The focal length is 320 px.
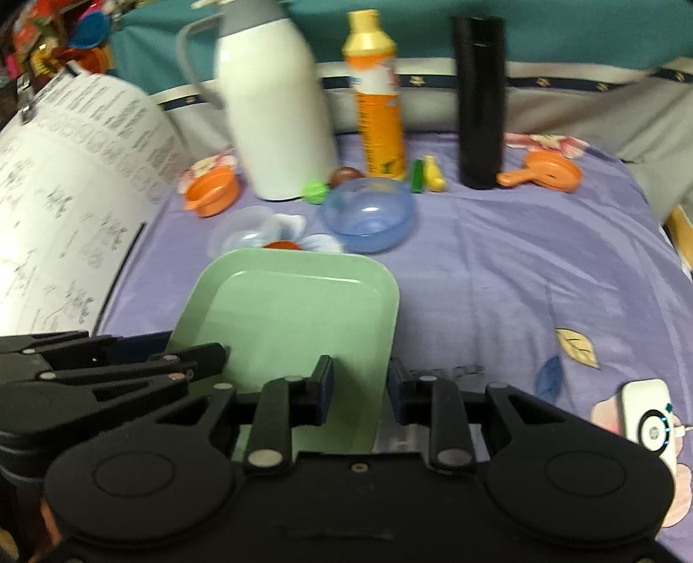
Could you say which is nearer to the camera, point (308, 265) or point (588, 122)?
point (308, 265)

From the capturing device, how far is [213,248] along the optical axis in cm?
40.3

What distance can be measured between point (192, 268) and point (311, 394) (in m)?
0.364

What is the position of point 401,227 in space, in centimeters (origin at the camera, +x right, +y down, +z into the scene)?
(4.3, -5.9, 31.9)

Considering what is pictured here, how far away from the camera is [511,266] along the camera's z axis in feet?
1.012

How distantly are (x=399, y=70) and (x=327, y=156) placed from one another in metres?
0.171

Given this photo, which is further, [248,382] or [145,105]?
[145,105]

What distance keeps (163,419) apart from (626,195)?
566 millimetres

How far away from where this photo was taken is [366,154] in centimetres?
38.5

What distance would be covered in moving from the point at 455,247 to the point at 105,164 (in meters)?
0.569

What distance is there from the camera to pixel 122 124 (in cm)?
41.6

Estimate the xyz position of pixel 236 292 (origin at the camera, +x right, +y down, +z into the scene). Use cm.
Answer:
(-7.9, 0.4, 19.9)

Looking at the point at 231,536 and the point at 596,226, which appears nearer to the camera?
the point at 231,536

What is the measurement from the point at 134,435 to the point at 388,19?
1.479ft

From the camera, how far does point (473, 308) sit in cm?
28.7

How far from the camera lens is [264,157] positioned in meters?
0.400

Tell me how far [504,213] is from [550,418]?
0.341 meters

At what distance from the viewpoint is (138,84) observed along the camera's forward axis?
477 millimetres

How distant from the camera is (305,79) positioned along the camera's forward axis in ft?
1.118

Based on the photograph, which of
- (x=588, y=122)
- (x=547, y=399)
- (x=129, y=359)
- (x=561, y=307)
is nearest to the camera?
(x=129, y=359)

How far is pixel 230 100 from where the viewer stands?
1.087ft

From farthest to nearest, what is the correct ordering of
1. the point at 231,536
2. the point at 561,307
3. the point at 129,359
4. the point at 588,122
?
the point at 588,122
the point at 561,307
the point at 129,359
the point at 231,536

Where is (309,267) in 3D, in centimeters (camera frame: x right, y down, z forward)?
(-3.0, -1.1, 19.7)
